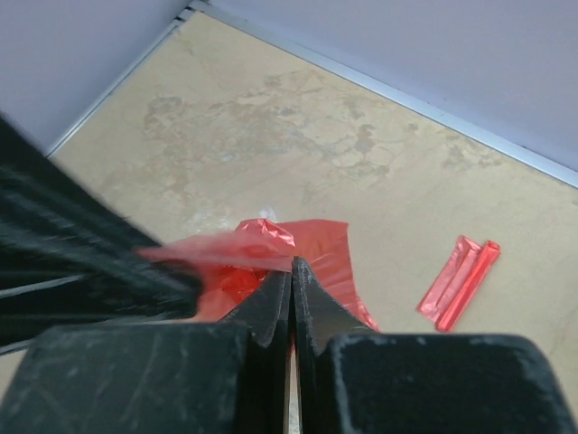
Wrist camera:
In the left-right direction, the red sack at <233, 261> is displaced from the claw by 0.026 meters to the left.
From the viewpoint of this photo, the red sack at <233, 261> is 0.154 meters away.
